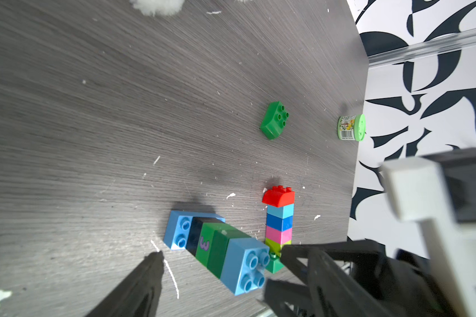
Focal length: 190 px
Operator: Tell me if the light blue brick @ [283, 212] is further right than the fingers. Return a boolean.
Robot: true
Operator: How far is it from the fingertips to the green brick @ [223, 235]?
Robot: It measures 6.6 cm.
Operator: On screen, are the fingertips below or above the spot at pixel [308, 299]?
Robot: The fingertips appear above the spot at pixel [308, 299] in the picture.
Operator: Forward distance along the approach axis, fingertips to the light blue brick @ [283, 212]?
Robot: I'd say 16.5 cm.
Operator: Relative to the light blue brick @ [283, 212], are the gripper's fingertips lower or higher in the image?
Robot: The gripper's fingertips are lower in the image.
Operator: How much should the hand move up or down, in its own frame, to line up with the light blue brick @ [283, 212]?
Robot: It's 11.9 cm down in the gripper's frame.
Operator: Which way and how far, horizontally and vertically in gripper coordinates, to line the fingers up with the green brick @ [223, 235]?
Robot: It's 0.8 cm left and 4.0 cm down.
